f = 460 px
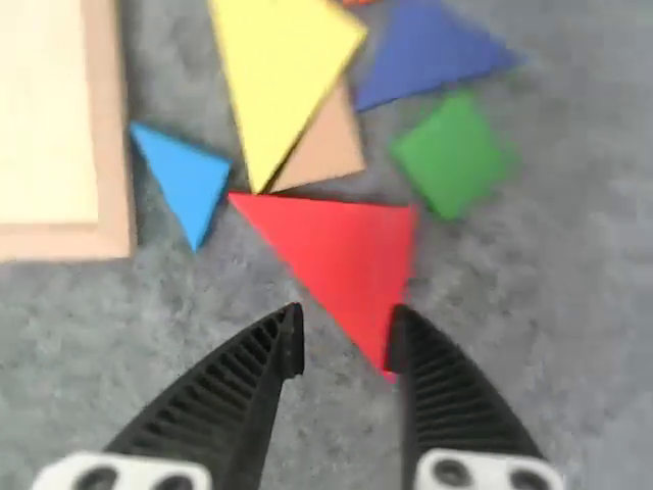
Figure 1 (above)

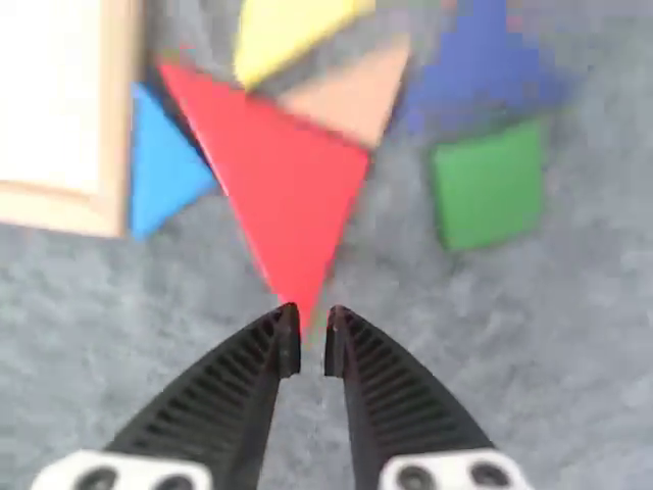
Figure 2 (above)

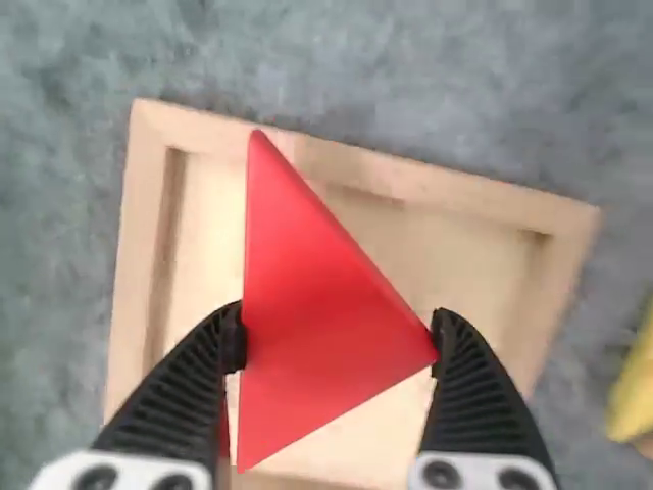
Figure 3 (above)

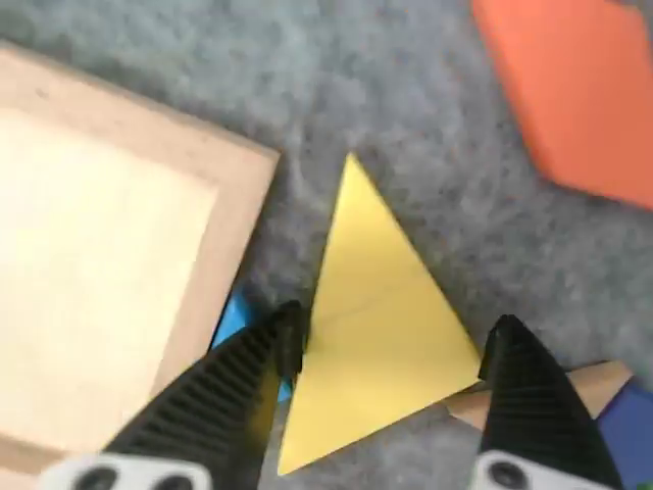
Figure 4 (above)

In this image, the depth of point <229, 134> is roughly 0.10 m.
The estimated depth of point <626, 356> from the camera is 0.13 m.
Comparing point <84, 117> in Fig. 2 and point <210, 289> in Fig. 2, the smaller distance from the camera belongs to point <84, 117> in Fig. 2.
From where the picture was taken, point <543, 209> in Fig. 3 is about 0.13 m away.
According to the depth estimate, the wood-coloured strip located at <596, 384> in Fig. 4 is 0.13 m from the camera.
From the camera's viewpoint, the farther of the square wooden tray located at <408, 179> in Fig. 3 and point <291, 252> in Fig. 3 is the square wooden tray located at <408, 179> in Fig. 3.
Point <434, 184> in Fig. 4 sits 0.11 m from the camera.
